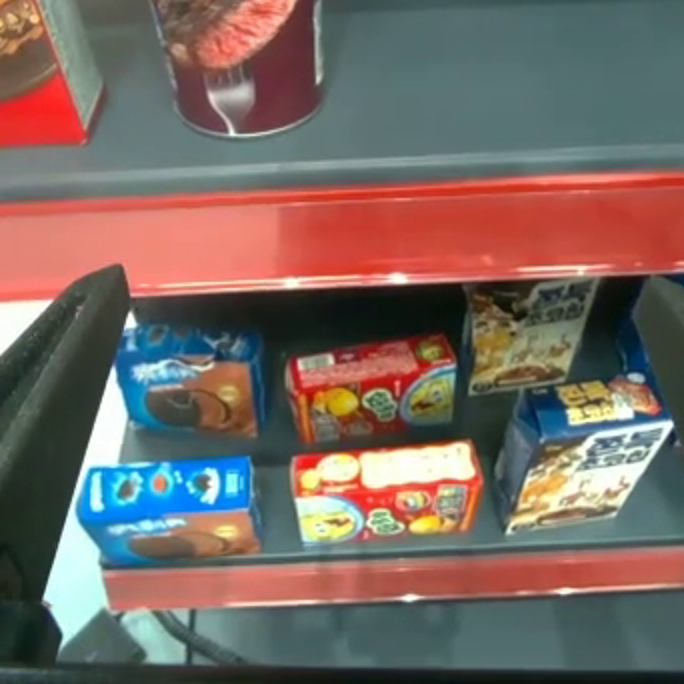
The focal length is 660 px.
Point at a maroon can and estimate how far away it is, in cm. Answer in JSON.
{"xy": [235, 11], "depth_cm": 22.7}
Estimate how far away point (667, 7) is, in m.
0.32
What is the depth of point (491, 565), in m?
0.52
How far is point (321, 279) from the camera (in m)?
0.26
